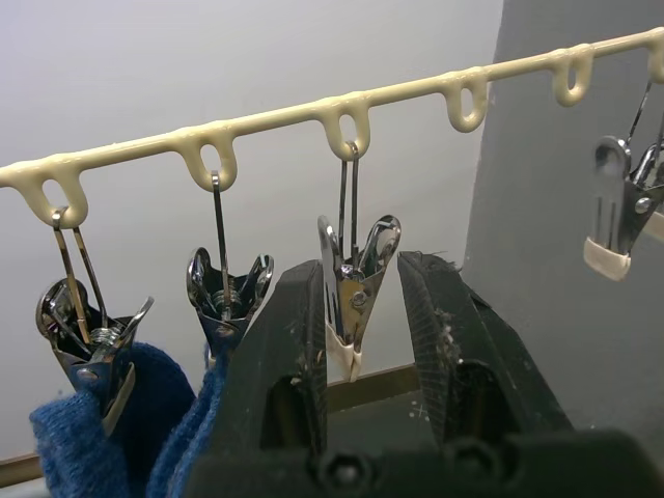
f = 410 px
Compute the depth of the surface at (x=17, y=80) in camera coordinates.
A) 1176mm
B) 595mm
B
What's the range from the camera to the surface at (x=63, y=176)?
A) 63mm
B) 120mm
B
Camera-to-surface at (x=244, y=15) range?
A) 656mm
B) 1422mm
A
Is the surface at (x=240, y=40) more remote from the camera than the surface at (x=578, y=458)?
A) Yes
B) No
A
